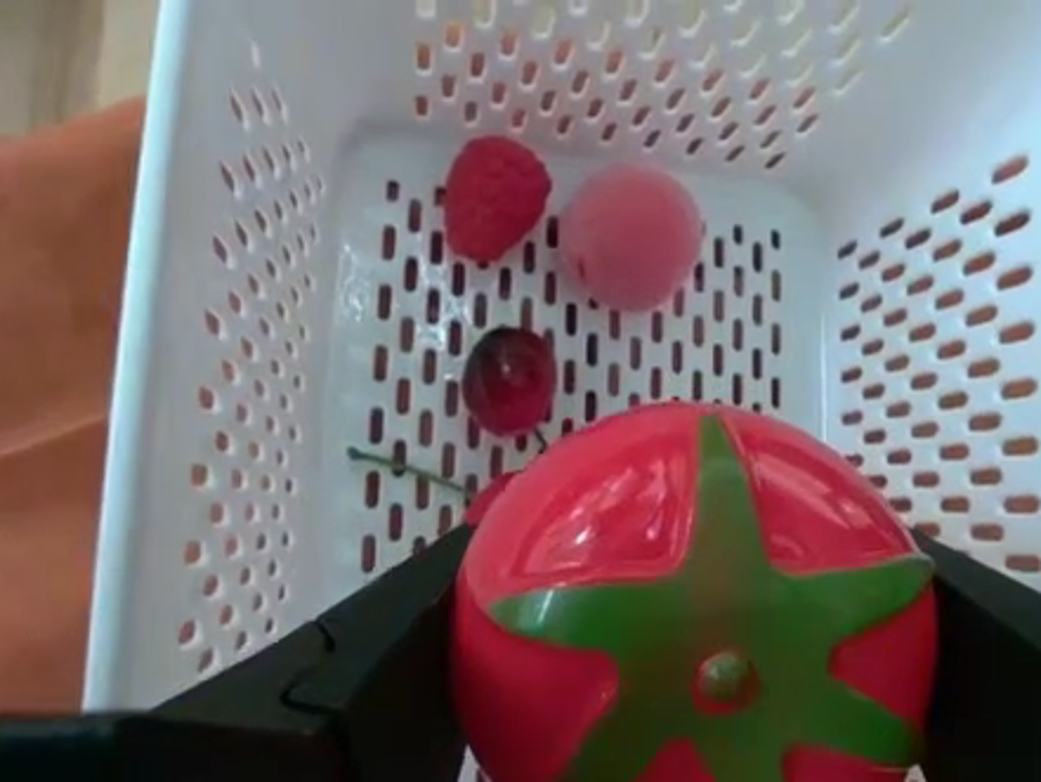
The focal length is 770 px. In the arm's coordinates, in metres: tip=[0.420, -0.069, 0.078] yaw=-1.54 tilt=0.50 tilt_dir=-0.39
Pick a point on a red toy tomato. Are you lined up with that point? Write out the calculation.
Red toy tomato: pixel (695, 627)
Spot straight below the gripper: (693, 565)
Gap right in the image ~ -0.010 m
Gap up in the image ~ -0.004 m
Image right, in the arm's axes = (cos(yaw), sin(yaw)) = (cos(-1.54), sin(-1.54)) = (0.031, -1.000)
Image up, in the arm's axes = (-sin(yaw), cos(yaw)) = (1.000, 0.031)
Move = gap right * image right + gap up * image up = -0.010 * (0.031, -1.000) + (-0.004) * (1.000, 0.031) = (-0.004, 0.010) m
New position = tip + move = (0.420, -0.069) + (-0.004, 0.010) = (0.416, -0.059) m
Distance to move = sqrt((-0.004)**2 + 0.010**2) = 0.011 m
Lined up (within 0.02 m)? 0.011 < 0.02, so yes
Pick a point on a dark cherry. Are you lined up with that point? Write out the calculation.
Dark cherry: pixel (511, 376)
Spot straight below the gripper: (693, 565)
Gap right in the image ~ -0.022 m
Gap up in the image ~ 0.038 m
Image right, in the arm's axes = (cos(yaw), sin(yaw)) = (cos(-1.54), sin(-1.54)) = (0.031, -1.000)
Image up, in the arm's axes = (-sin(yaw), cos(yaw)) = (1.000, 0.031)
Move = gap right * image right + gap up * image up = -0.022 * (0.031, -1.000) + 0.038 * (1.000, 0.031) = (0.037, 0.023) m
New position = tip + move = (0.420, -0.069) + (0.037, 0.023) = (0.457, -0.046) m
Distance to move = sqrt(0.037**2 + 0.023**2) = 0.044 m
Lined up (within 0.02 m)? 0.044 >= 0.02, so no
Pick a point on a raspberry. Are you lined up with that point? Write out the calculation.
Raspberry: pixel (494, 194)
Spot straight below the gripper: (693, 565)
Gap right in the image ~ -0.027 m
Gap up in the image ~ 0.079 m
Image right, in the arm's axes = (cos(yaw), sin(yaw)) = (cos(-1.54), sin(-1.54)) = (0.031, -1.000)
Image up, in the arm's axes = (-sin(yaw), cos(yaw)) = (1.000, 0.031)
Move = gap right * image right + gap up * image up = -0.027 * (0.031, -1.000) + 0.079 * (1.000, 0.031) = (0.078, 0.029) m
New position = tip + move = (0.420, -0.069) + (0.078, 0.029) = (0.498, -0.040) m
Distance to move = sqrt(0.078**2 + 0.029**2) = 0.083 m
Lined up (within 0.02 m)? 0.083 >= 0.02, so no
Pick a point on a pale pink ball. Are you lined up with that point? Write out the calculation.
Pale pink ball: pixel (631, 232)
Spot straight below the gripper: (693, 565)
Gap right in the image ~ 0.004 m
Gap up in the image ~ 0.070 m
Image right, in the arm's axes = (cos(yaw), sin(yaw)) = (cos(-1.54), sin(-1.54)) = (0.031, -1.000)
Image up, in the arm's axes = (-sin(yaw), cos(yaw)) = (1.000, 0.031)
Move = gap right * image right + gap up * image up = 0.004 * (0.031, -1.000) + 0.070 * (1.000, 0.031) = (0.070, -0.002) m
New position = tip + move = (0.420, -0.069) + (0.070, -0.002) = (0.490, -0.071) m
Distance to move = sqrt(0.070**2 + (-0.002)**2) = 0.070 m
Lined up (within 0.02 m)? 0.070 >= 0.02, so no
